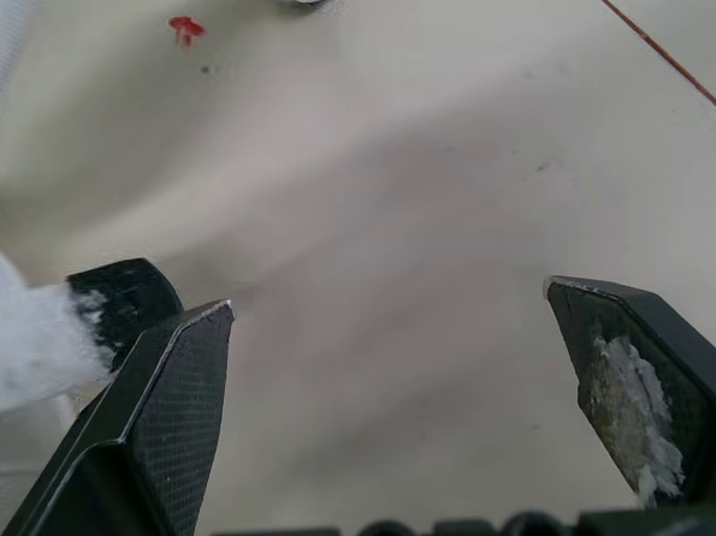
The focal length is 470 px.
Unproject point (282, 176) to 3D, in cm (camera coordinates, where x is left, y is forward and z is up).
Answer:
(2.4, 14.7, 2.9)

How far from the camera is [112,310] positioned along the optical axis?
0.350 ft

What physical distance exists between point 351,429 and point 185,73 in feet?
0.471

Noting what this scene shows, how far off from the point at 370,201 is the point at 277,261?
0.108 ft

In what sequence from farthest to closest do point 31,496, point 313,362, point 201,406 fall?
1. point 313,362
2. point 201,406
3. point 31,496

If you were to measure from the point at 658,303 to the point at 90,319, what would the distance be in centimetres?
11.4

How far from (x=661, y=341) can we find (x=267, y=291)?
9.8cm

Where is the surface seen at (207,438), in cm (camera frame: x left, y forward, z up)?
(2.7, 8.2, -3.0)

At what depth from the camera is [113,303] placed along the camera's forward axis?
10.8cm

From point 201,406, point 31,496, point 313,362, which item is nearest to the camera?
point 31,496

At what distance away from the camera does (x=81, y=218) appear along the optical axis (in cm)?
14.4

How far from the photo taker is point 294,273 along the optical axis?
0.137m

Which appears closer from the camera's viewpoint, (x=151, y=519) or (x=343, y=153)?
(x=151, y=519)

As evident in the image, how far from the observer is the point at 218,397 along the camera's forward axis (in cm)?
9.1

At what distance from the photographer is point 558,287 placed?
10.1 centimetres

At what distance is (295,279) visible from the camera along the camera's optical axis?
5.37 inches

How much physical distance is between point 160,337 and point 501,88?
12.6 centimetres

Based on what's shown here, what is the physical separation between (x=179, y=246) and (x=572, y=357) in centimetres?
11.1

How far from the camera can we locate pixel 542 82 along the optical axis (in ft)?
0.488

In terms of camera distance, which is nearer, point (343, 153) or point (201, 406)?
point (201, 406)

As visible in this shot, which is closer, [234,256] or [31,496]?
[31,496]

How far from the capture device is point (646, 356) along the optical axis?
0.231 feet

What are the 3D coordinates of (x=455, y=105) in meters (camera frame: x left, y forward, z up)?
(-0.030, 0.146, 0.051)
